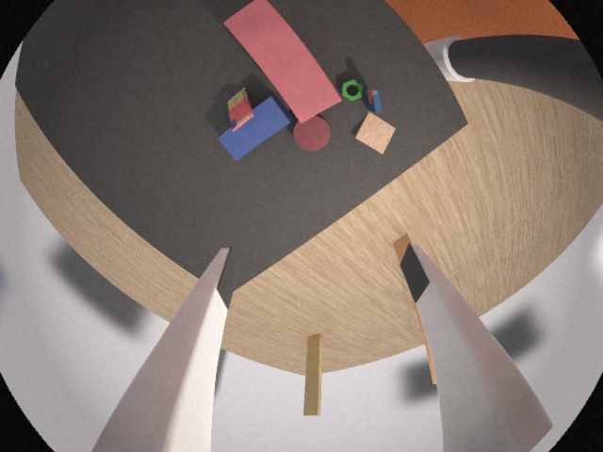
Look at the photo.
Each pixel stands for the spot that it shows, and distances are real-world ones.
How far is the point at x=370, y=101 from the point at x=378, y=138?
8.0 cm.
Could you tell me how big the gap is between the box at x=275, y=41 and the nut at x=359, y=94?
1.3 cm.
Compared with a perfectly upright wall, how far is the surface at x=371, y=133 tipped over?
76 degrees.
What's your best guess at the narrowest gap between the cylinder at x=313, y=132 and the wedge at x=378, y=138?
4.5 cm.
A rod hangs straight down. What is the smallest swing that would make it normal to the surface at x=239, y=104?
50 degrees.
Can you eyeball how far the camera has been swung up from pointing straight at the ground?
37 degrees.
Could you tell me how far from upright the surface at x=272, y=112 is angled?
90 degrees.
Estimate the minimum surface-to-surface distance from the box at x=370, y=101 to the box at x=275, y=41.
5.1 cm.
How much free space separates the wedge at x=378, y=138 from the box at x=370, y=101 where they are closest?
0.5 cm.
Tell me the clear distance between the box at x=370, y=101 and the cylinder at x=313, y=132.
7.3 cm.
